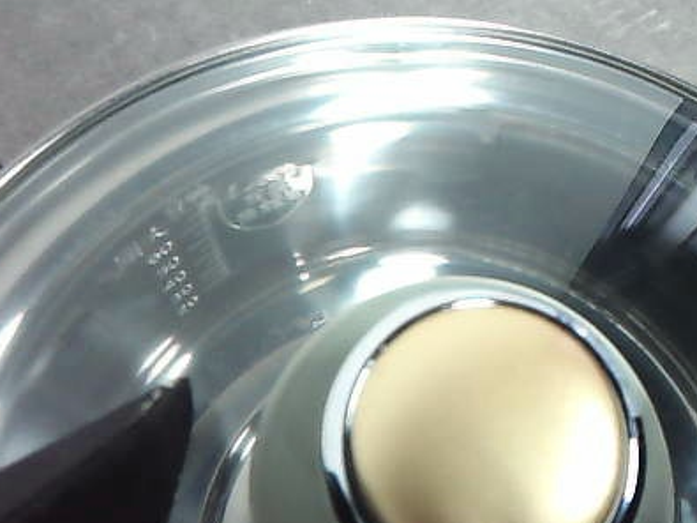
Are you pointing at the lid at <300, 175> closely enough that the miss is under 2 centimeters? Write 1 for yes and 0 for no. 0
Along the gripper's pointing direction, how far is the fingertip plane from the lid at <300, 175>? about 9 centimeters
